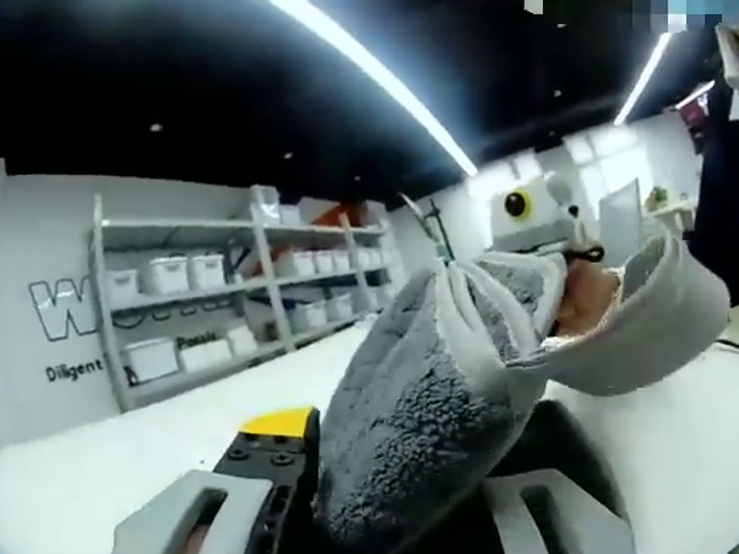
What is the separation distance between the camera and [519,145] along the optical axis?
5.020 metres

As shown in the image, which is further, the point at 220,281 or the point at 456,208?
the point at 456,208

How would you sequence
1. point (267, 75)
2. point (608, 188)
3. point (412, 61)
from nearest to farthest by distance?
point (267, 75) → point (412, 61) → point (608, 188)

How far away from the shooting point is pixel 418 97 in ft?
9.897

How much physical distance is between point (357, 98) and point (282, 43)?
118.2cm

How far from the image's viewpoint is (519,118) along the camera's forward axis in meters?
3.961

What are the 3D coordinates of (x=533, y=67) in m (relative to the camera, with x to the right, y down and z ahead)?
(2.010, -2.555, 2.613)

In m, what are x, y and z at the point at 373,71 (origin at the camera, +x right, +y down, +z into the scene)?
(0.029, -1.674, 2.053)

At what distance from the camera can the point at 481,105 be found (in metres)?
3.450

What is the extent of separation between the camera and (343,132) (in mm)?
3278

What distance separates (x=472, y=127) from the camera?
13.206ft

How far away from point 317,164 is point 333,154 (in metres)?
0.270

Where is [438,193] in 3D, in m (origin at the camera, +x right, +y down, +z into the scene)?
(1.491, -1.796, 6.245)

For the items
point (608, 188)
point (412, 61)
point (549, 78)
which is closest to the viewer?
point (412, 61)

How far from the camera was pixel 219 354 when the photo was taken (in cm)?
222.9

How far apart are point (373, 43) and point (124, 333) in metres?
3.173

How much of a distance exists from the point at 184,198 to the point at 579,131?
6775 mm

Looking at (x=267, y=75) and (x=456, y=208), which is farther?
(x=456, y=208)

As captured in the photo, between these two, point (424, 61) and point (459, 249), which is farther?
point (459, 249)

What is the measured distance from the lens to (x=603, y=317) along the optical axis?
0.235 meters

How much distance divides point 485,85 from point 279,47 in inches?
99.97

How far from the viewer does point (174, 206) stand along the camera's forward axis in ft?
8.382

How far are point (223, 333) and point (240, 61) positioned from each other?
2.422 meters
